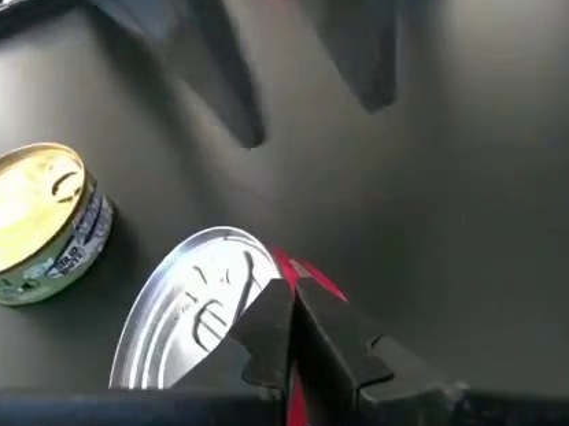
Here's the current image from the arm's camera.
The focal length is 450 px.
Question: How far is the spot at column 436, row 322 from where the picture was taken?
Answer: about 6.8 inches

Question: Give me the range from the camera to the spot at column 279, row 0.
Answer: about 13.6 inches

Question: how far away is the spot at column 438, row 252 from the camera in this shot
Answer: about 7.5 inches

Question: Range to the spot at column 510, row 389?
Answer: about 6.1 inches

Question: please estimate depth for the spot at column 18, row 300
Answer: about 8.2 inches

Question: Tell me how far into the scene the spot at column 285, row 370 sits, measured from the camera.
Answer: about 2.5 inches

Question: please estimate depth for the spot at column 549, row 352
Answer: about 6.3 inches

Question: I want to know how far the spot at column 285, row 370 is from the spot at column 549, row 352.
Answer: about 5.3 inches

